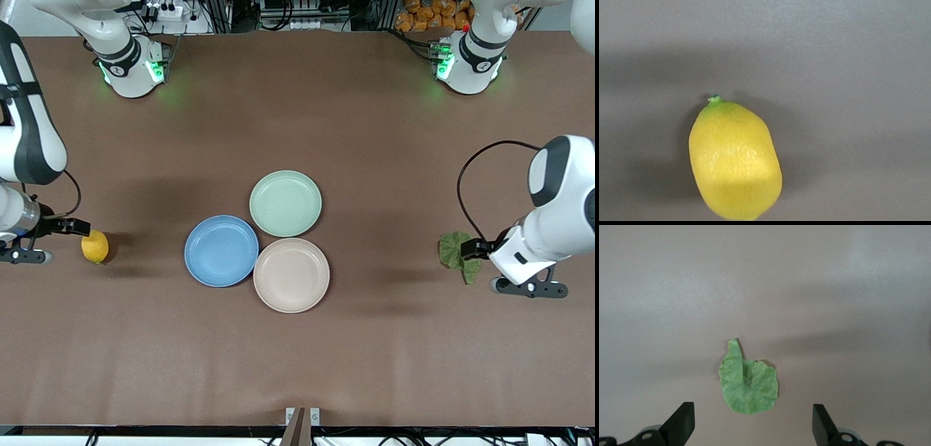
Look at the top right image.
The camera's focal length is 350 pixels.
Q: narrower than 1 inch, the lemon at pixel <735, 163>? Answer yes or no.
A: No.
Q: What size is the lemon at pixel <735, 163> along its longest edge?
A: Approximately 3.7 inches.
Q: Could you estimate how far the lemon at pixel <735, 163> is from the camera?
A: Approximately 8.8 inches.
